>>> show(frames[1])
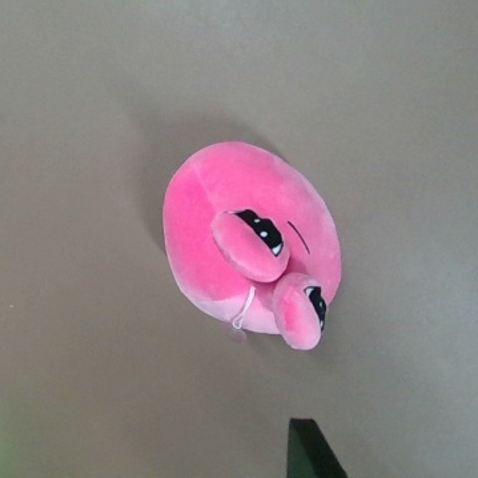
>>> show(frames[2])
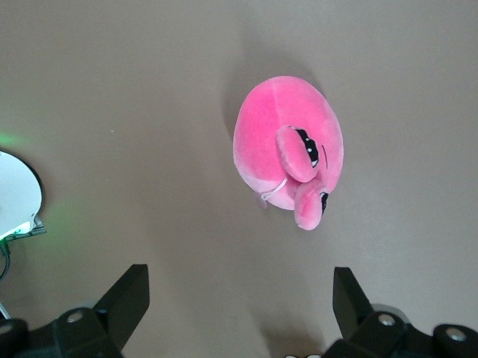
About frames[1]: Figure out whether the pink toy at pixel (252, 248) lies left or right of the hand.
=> right
